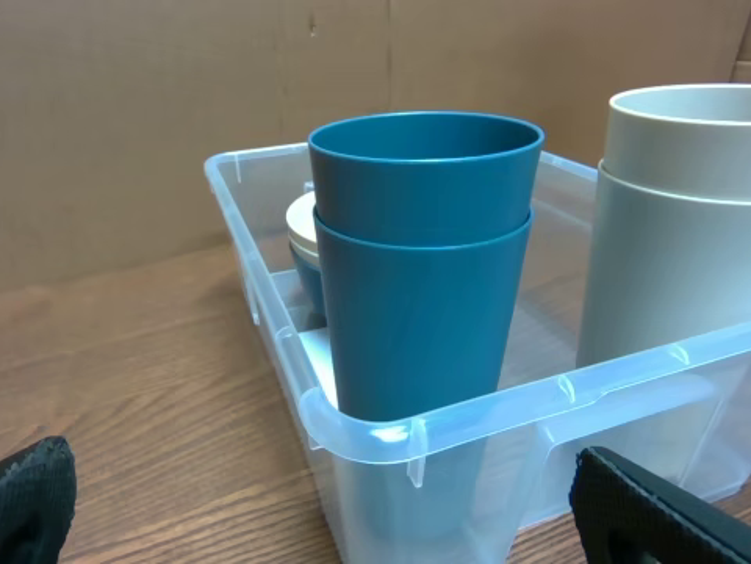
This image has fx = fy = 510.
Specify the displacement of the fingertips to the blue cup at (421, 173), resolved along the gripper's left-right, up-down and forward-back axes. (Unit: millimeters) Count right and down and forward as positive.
+31, -33, +90
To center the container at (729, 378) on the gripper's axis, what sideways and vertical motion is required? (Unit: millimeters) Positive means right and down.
+172, +58
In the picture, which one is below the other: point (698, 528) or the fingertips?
point (698, 528)
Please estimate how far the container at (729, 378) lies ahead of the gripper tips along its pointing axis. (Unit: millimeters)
105
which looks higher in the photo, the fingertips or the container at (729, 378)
the container at (729, 378)
